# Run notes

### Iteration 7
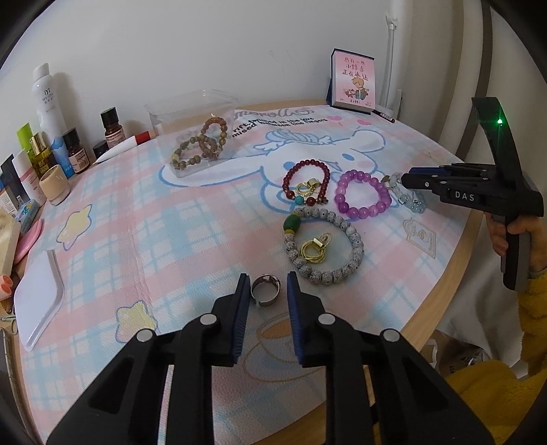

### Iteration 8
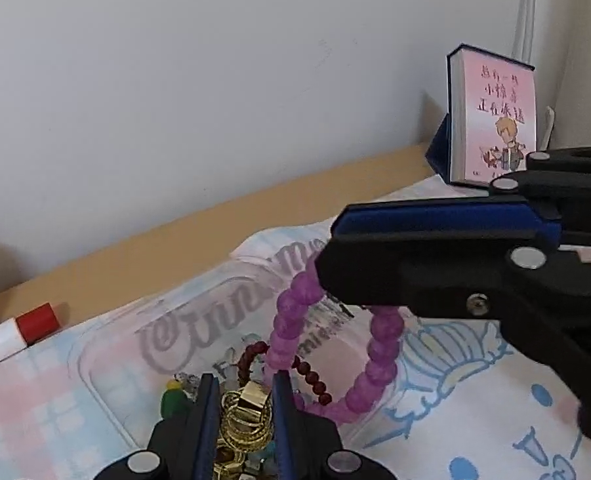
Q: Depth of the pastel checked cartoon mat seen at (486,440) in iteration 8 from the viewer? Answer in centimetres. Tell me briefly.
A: I'd estimate 18 cm.
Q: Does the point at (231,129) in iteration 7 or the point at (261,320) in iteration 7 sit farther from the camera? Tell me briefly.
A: Farther: the point at (231,129) in iteration 7
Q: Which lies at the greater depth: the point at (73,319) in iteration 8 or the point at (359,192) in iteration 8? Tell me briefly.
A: The point at (359,192) in iteration 8 sits farther back.
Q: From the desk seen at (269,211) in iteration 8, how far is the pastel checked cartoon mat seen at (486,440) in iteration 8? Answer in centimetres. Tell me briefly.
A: It comes to 25 cm.
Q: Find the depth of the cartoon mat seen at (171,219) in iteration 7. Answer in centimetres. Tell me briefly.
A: It's about 17 cm away.
